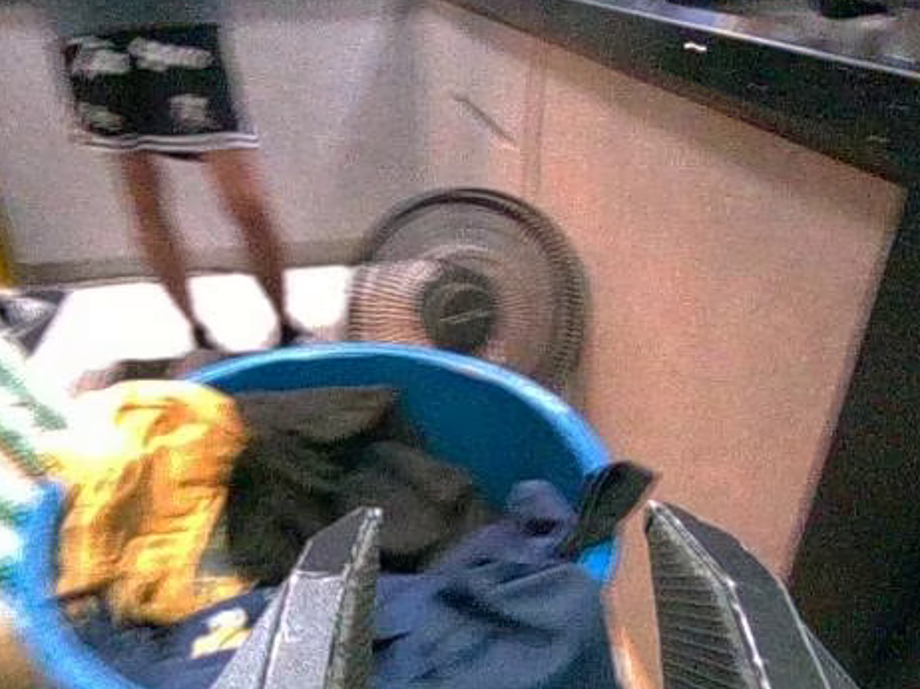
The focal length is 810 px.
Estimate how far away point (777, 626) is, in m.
0.08
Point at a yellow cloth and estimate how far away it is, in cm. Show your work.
Location: (144, 457)
Opposite edges: (144, 381), (144, 620)
Size in the image = 620 − 381 = 239 px
True size ≈ 14.3 cm
Depth = focal length × true size / size in the image = 810 × 14.3 / 239 = 48.5 cm
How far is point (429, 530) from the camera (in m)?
0.53
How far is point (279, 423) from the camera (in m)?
0.51
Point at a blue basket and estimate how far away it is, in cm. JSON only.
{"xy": [502, 407], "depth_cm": 52.0}
